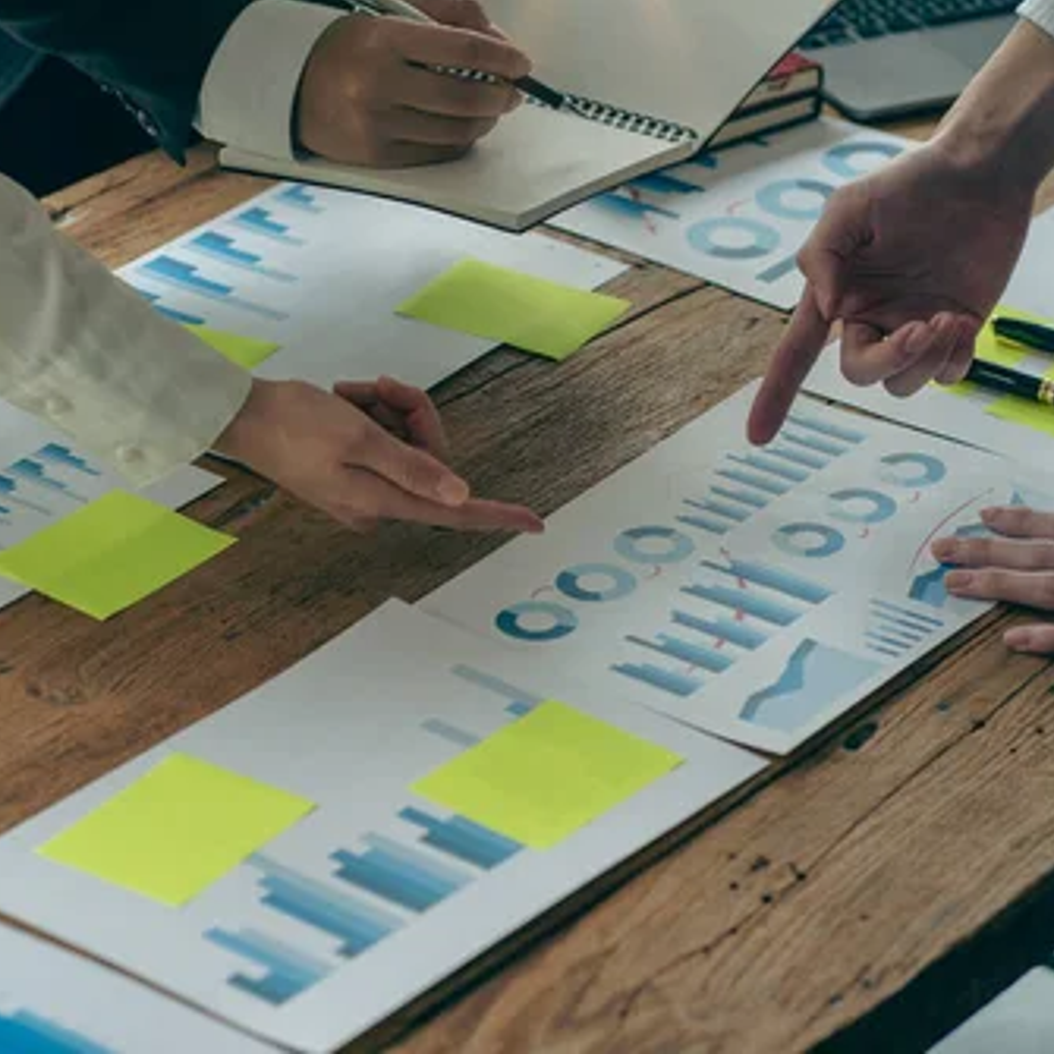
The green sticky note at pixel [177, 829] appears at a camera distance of 1.32 meters.
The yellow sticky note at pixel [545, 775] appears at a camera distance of 1.34 meters.
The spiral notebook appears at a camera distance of 1.74 meters.
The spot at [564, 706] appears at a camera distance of 1.37 meters.
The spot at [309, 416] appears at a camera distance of 1.43 meters.
